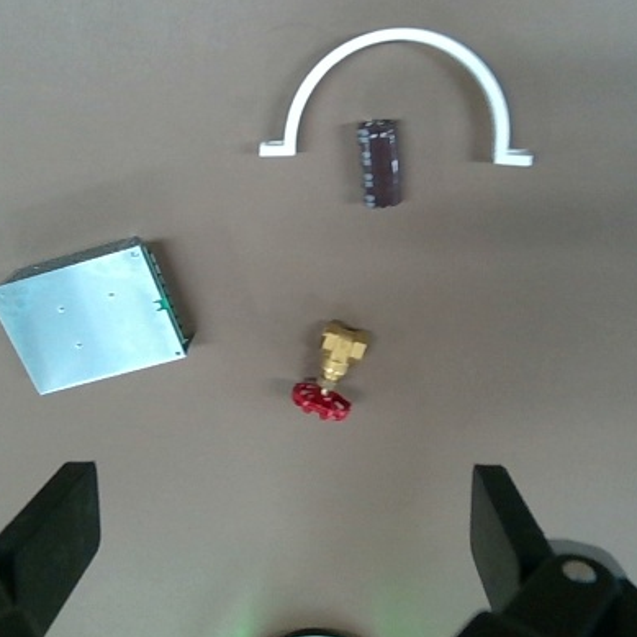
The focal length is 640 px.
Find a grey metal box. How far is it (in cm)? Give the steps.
Position in the image: (87, 316)
Opposite edges: (11, 339), (168, 294)
Apparent span = √((168 − 11)² + (339 − 294)²) = 163 px
True span ≈ 13.3 cm
Depth = focal length × true span / apparent span = 640 × 13.3 / 163 = 52.2 cm
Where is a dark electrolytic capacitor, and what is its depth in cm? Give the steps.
Position in the image: (379, 146)
Opposite edges: (376, 119), (382, 206)
Apparent span = √((382 − 376)² + (206 − 119)²) = 87 px
True span ≈ 6.3 cm
Depth = focal length × true span / apparent span = 640 × 6.3 / 87 = 46.3 cm
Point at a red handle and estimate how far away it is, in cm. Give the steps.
Position in the image: (310, 398)
Opposite edges: (293, 388), (346, 416)
Apparent span = √((346 − 293)² + (416 − 388)²) = 60 px
True span ≈ 5.0 cm
Depth = focal length × true span / apparent span = 640 × 5.0 / 60 = 53.3 cm
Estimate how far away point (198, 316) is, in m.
0.532
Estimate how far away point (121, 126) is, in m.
0.478
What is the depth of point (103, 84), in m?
0.466
